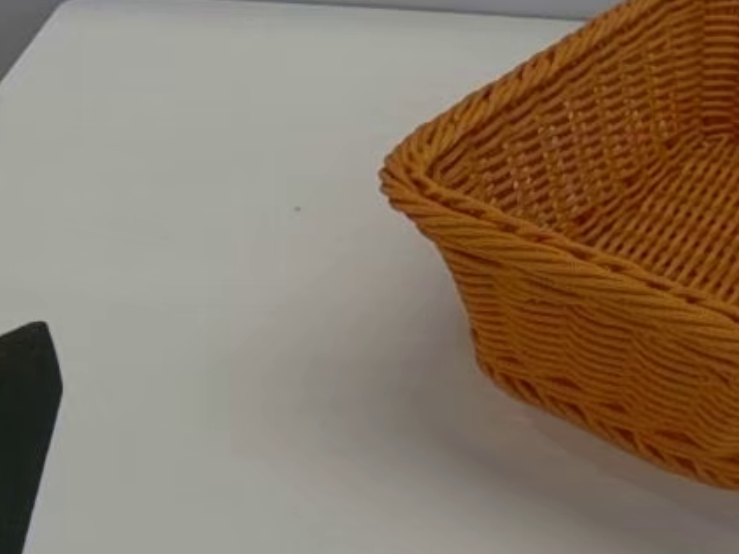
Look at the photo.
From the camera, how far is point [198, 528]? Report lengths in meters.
0.365 m.
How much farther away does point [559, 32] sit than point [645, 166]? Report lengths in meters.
0.173 m.
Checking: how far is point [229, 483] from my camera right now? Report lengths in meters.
0.383 m.
